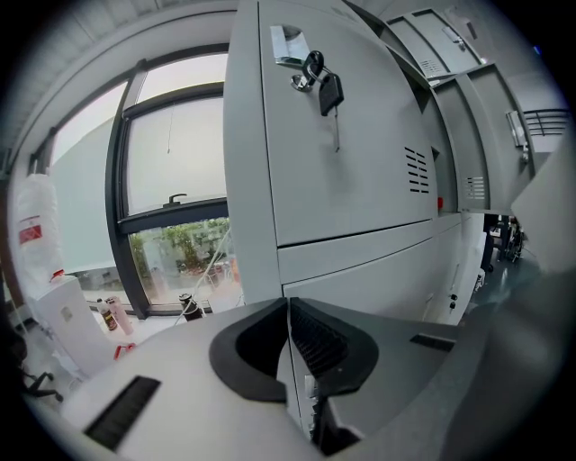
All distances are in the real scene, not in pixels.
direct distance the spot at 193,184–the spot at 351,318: 917 mm
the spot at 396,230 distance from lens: 129 mm
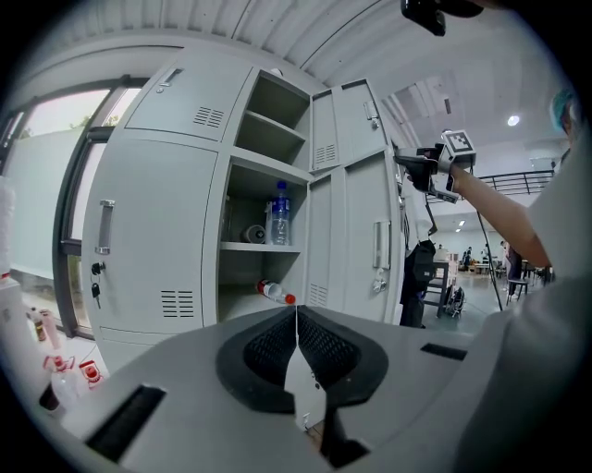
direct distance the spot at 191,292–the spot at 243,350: 283 mm
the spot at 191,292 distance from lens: 245 mm
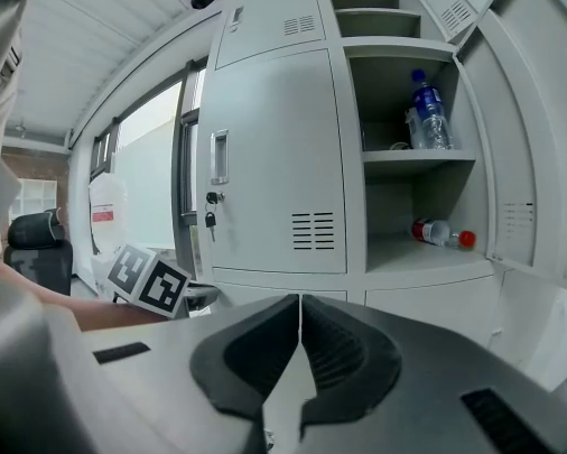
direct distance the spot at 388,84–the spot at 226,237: 547 mm
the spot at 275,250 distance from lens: 294 mm
